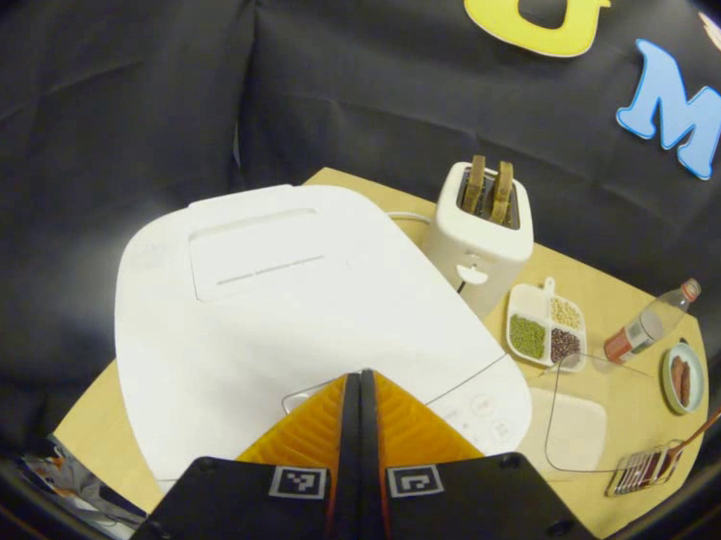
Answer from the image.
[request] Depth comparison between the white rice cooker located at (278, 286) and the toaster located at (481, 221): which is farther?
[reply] the toaster
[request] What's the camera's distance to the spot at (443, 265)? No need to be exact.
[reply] approx. 0.41 meters
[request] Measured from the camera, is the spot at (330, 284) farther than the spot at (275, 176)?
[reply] no
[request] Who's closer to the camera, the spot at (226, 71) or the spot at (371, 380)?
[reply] the spot at (371, 380)
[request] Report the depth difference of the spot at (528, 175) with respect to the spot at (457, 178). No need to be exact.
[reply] approx. 0.14 meters
